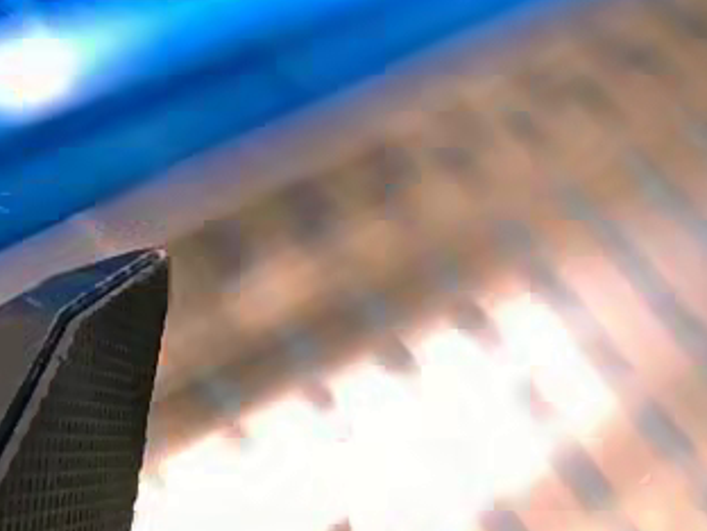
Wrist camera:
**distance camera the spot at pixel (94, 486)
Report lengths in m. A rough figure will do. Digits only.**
0.08

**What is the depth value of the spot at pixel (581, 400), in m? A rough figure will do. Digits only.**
0.14

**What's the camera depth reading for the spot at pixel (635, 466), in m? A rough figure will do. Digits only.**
0.14

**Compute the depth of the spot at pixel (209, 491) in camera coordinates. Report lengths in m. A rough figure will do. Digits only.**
0.14

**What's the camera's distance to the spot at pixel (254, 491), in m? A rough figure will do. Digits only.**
0.14

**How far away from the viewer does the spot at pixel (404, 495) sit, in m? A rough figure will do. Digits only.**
0.14

